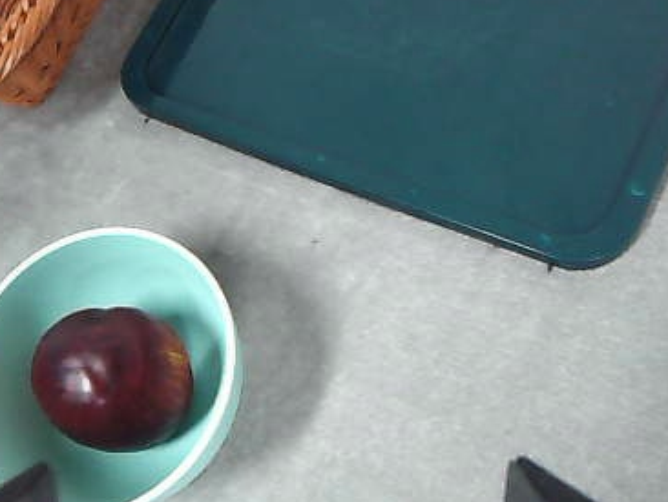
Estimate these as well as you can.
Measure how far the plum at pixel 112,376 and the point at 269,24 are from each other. ~20.8 centimetres
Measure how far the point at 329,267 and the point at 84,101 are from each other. ~17.1 centimetres
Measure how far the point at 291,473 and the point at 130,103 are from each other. ~21.4 centimetres
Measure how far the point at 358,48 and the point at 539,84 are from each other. ~8.8 centimetres
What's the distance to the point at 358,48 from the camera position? I'd estimate 40.8 centimetres.
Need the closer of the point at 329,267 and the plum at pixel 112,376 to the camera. That's the plum at pixel 112,376.
